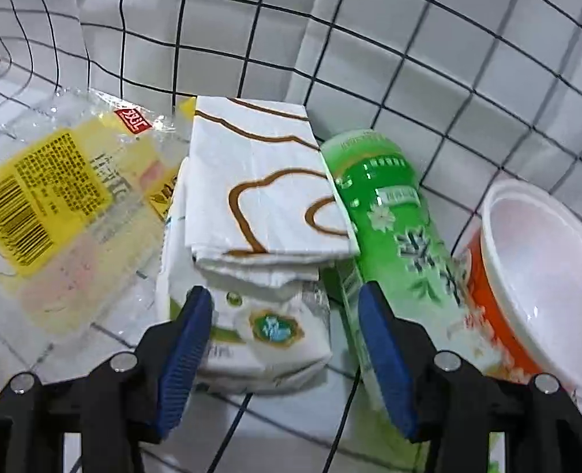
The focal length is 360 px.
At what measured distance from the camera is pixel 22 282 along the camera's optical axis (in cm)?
13.1

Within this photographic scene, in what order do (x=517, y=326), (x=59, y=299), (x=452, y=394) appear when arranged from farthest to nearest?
(x=59, y=299) → (x=517, y=326) → (x=452, y=394)

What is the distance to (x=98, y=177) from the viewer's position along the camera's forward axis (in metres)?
0.171

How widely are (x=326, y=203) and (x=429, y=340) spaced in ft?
0.239

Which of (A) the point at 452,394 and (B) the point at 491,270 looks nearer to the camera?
(A) the point at 452,394

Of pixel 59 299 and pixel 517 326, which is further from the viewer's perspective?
pixel 59 299

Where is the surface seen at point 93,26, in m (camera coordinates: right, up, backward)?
(-0.134, 0.140, -0.183)

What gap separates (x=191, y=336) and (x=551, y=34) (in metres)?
0.224

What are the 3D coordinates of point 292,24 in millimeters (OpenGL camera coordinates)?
(1, 116, -171)

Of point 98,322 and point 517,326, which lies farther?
point 98,322

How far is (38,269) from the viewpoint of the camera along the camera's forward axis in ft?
0.447

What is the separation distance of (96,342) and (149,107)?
0.168 m

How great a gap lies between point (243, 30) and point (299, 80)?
0.148ft

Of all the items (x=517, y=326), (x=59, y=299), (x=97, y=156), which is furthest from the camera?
(x=97, y=156)

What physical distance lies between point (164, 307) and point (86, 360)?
0.190 ft

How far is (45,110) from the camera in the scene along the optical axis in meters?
0.222

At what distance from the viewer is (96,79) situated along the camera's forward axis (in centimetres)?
21.7

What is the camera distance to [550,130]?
0.165 meters

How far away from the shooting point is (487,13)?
140mm

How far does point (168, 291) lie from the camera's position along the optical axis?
0.376 ft

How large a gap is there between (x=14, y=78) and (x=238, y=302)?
12.67 inches

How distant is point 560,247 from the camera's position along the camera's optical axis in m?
0.184

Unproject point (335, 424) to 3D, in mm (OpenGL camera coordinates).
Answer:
(21, -87, -147)
